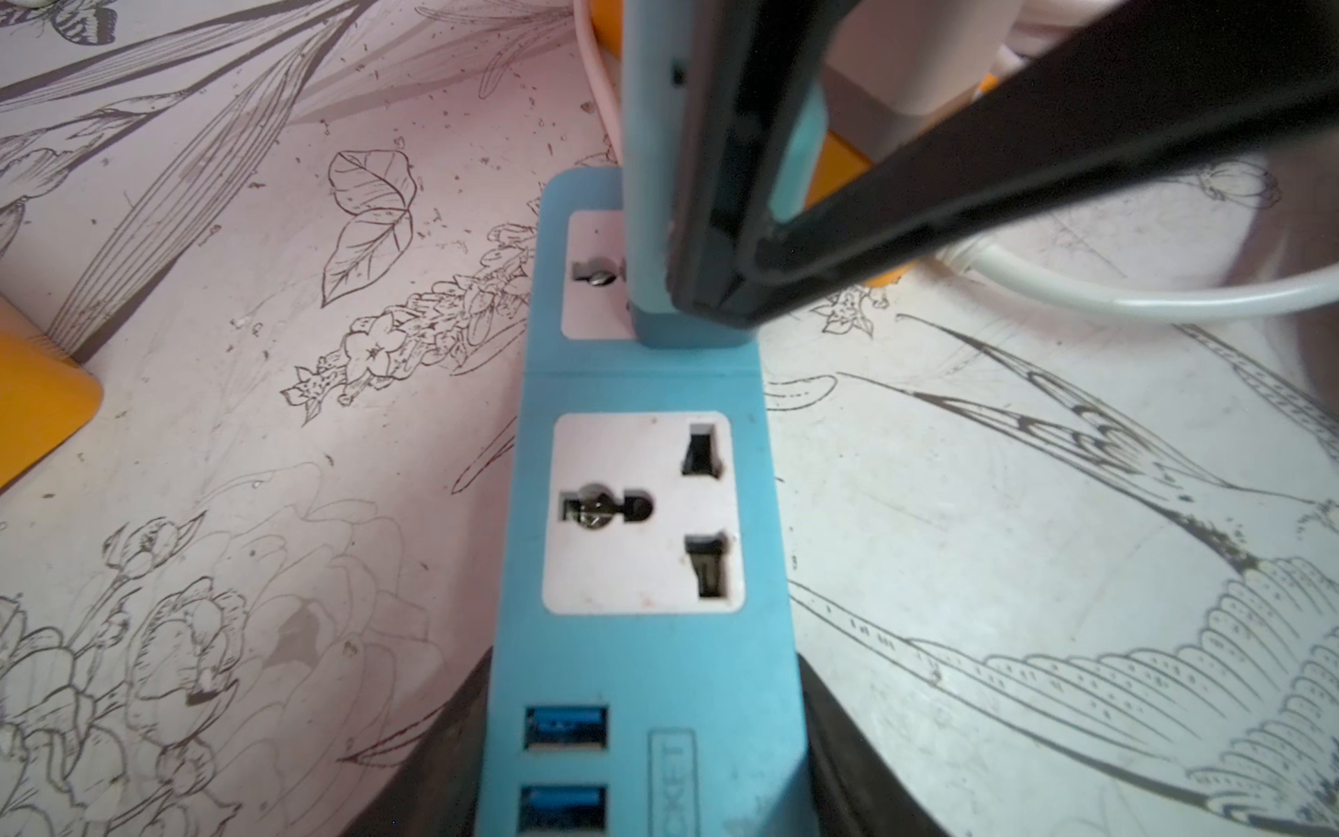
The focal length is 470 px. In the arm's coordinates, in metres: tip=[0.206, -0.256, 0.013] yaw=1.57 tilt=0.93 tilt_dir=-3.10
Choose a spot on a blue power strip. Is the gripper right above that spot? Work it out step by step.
Blue power strip: pixel (644, 713)
Spot straight below the gripper: (649, 674)
Offset right in the image ≈ 0.000 m
Offset up in the image ≈ -0.004 m
Image right, in the arm's axes = (cos(yaw), sin(yaw)) = (cos(1.57), sin(1.57)) = (0.001, 1.000)
Image up, in the arm's axes = (-sin(yaw), cos(yaw)) = (-1.000, 0.001)
Move = offset right × image right + offset up × image up = 0.000 × (0.001, 1.000) + (-0.004) × (-1.000, 0.001) = (0.004, 0.000) m
Target = tip + move = (0.206, -0.256) + (0.004, 0.000) = (0.210, -0.256) m
Length of the move = √(0.004² + 0.000²) = 0.004 m
Lined up (within 0.02 m)? 0.004 < 0.02, so yes
